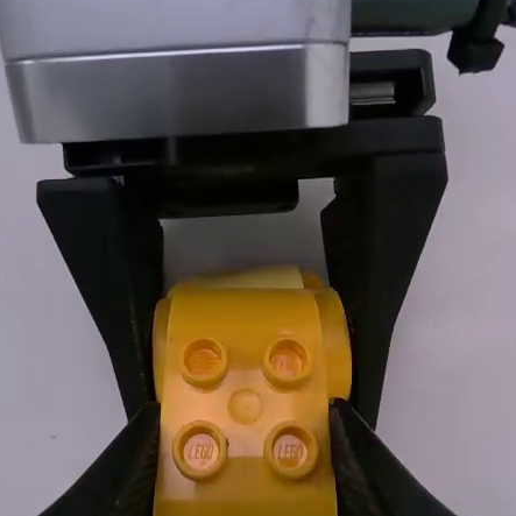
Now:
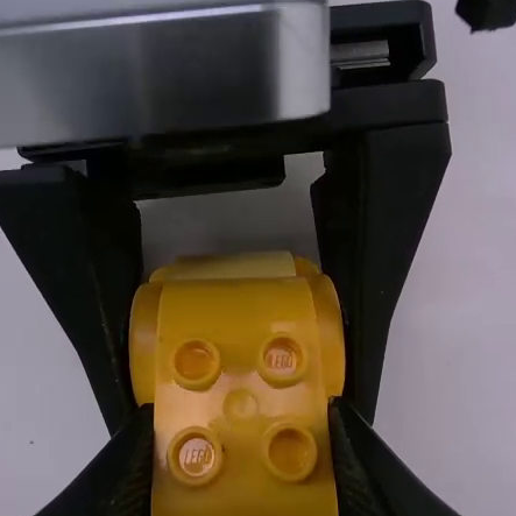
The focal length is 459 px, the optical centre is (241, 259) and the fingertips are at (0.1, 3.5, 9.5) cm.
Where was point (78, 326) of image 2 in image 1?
[109, 323]
